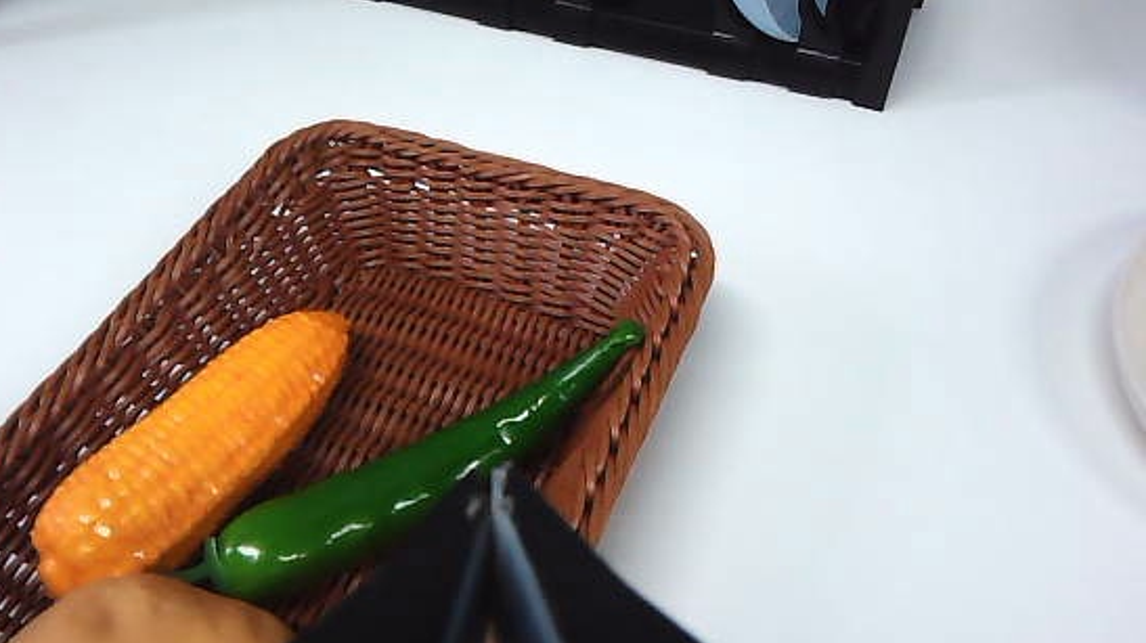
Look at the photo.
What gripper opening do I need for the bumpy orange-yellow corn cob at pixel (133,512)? 4.3 cm
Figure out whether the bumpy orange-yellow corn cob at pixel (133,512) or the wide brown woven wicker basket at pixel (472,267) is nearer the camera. The bumpy orange-yellow corn cob
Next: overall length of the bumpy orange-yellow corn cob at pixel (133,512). 12.7 cm
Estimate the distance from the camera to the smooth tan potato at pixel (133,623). 25.7 cm
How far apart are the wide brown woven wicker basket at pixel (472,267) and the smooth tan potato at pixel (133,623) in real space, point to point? 20.8 cm
